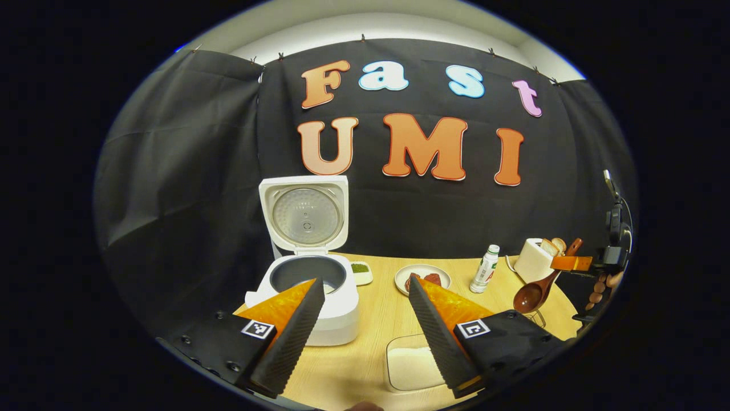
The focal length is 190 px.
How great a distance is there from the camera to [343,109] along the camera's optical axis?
75.4 centimetres

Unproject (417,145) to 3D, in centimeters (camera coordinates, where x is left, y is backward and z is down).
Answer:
(-22.1, -69.9, -29.4)

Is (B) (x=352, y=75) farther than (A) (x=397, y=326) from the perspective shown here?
Yes

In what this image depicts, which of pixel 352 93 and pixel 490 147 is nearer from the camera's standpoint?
pixel 490 147

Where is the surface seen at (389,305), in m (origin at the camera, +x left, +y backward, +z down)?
(-0.075, -0.480, 0.337)

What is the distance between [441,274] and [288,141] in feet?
3.459

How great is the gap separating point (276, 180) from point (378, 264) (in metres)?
0.554

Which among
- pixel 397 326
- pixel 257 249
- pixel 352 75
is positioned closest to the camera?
pixel 397 326

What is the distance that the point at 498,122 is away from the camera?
53.0 cm

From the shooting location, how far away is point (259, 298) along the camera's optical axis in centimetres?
27.6

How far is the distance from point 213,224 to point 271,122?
0.729 m

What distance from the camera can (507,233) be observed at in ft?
2.090

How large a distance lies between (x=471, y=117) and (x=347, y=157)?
1.963ft

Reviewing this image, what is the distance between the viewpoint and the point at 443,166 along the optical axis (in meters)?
0.688

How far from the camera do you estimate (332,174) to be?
0.870 metres

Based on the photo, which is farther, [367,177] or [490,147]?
[367,177]

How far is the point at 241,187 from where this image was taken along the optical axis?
2.704ft

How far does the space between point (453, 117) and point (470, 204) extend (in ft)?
1.398

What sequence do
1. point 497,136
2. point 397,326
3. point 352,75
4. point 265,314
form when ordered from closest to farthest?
point 265,314 < point 397,326 < point 497,136 < point 352,75

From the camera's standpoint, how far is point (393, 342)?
33.0 centimetres

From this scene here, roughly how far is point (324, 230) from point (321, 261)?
113 mm

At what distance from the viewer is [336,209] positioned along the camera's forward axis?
49.3 centimetres

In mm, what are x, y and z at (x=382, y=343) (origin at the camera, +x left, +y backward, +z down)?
(-45, -329, 376)
